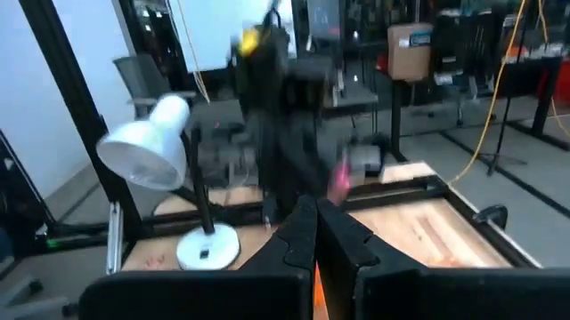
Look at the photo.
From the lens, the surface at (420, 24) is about 205.1 cm away.
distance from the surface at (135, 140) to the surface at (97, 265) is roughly 43.0 cm
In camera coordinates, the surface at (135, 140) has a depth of 40.2 cm.
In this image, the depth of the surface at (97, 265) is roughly 65.2 cm.
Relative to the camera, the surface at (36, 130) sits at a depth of 252.9 cm.
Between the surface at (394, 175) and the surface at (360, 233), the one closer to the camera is the surface at (360, 233).
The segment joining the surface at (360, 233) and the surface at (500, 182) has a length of 261.5 cm.
